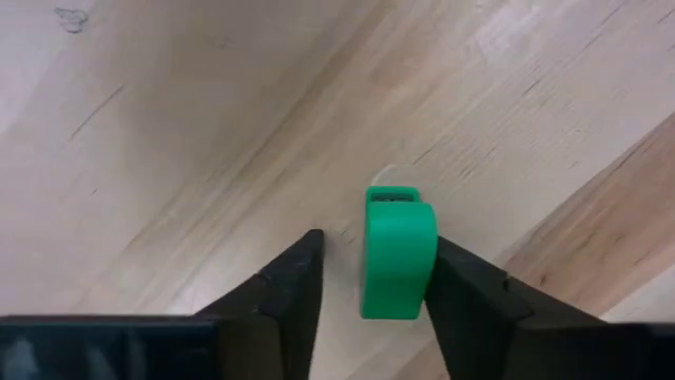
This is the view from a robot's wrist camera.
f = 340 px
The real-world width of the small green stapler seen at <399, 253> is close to 1.7 cm.
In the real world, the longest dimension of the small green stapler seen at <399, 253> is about 3.6 cm.
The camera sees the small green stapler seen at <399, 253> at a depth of 8.0 cm.
